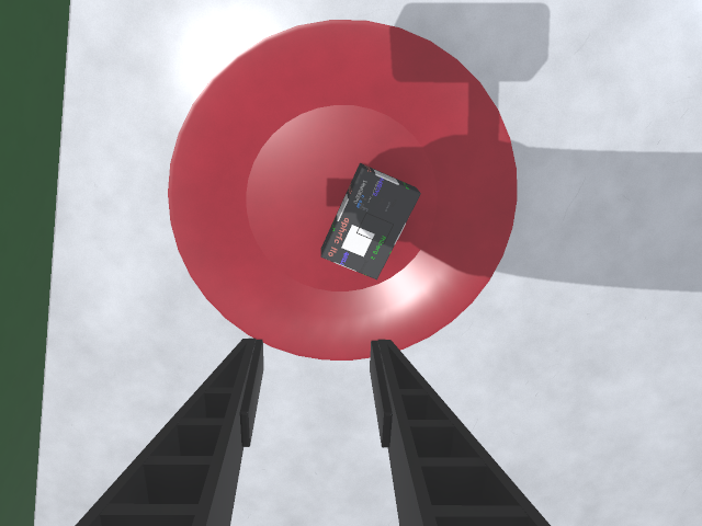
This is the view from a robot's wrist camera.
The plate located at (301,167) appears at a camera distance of 370 millimetres.
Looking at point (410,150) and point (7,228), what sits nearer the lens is point (410,150).
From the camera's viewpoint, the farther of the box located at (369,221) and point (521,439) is point (521,439).
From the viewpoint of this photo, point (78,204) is 375 millimetres away.
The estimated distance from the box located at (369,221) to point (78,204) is 220 millimetres.
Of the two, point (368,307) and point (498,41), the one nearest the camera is point (498,41).
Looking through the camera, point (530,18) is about 348 millimetres away.
